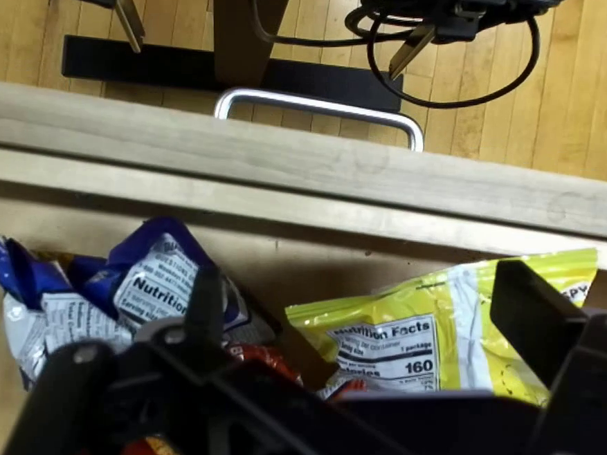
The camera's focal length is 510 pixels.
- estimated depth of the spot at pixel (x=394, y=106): 97.2cm
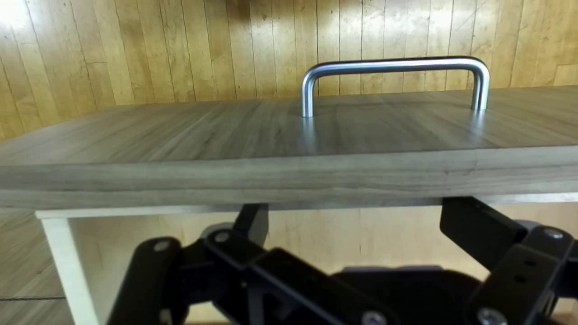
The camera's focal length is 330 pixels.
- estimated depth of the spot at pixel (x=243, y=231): 11.2cm
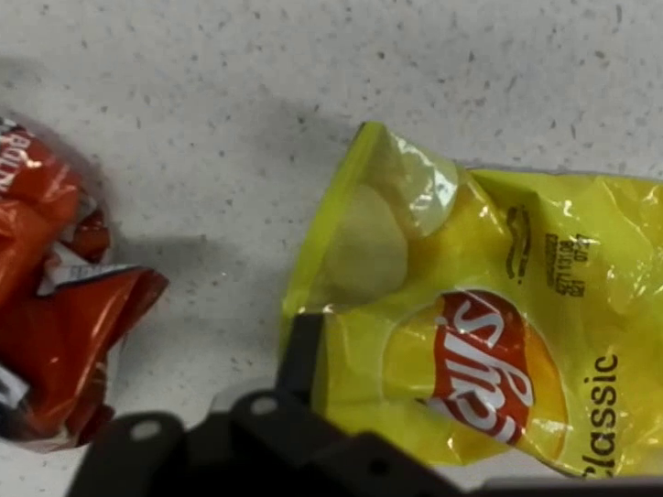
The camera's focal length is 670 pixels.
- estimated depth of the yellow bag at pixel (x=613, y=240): 18.4cm
